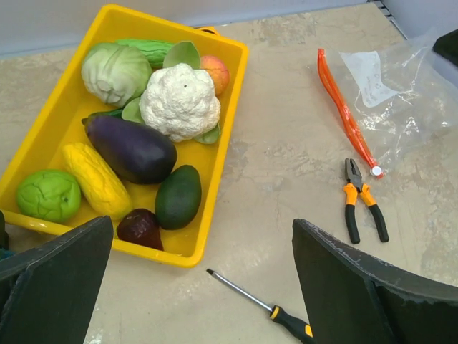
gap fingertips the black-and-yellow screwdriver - 30.8 centimetres
